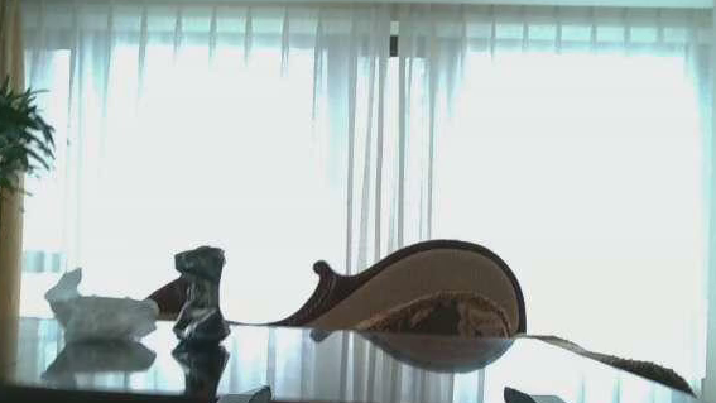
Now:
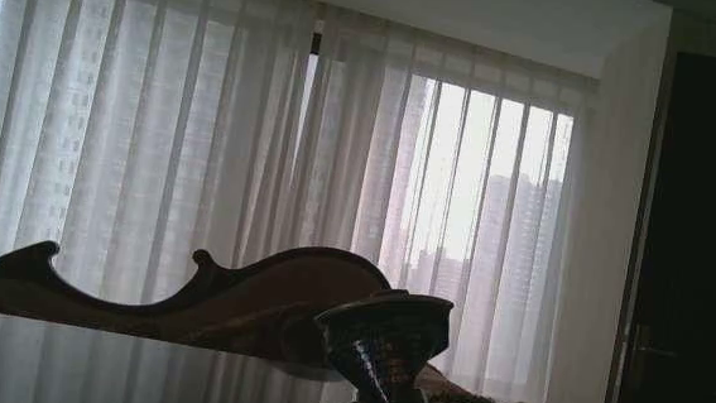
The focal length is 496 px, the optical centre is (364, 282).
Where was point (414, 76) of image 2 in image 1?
[498, 54]
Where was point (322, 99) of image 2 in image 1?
[408, 97]
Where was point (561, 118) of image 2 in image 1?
[668, 61]
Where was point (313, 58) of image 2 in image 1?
[393, 61]
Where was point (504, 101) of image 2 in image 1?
[598, 58]
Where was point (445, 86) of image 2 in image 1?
[531, 57]
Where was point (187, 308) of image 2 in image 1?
[315, 318]
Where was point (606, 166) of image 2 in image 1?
out of view
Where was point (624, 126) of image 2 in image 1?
out of view
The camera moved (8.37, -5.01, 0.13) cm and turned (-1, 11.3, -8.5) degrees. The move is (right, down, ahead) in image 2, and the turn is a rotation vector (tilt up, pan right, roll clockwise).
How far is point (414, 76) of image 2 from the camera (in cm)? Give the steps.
In image 1: (498, 54)
Lens distortion: small
With the camera's turn undone = (498, 54) rotated by (1, -11.3, 8.5) degrees = (430, 67)
Shift in x = 430 − 414 = 16 px
Pixels from centre = 430 − 364 = 66 px
Depth = (focal length × move right − pixels from centre × move ahead) ÷ shift = (496 × 8.37 − 66 × 0.13) ÷ 16 = (4151.52 − 8.58) ÷ 16 = 4142.94 ÷ 16 = 258.9 cm
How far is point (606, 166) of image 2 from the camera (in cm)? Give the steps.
In image 1: out of view, so can't triangulate
Depth by eye ≈ 205.9 cm
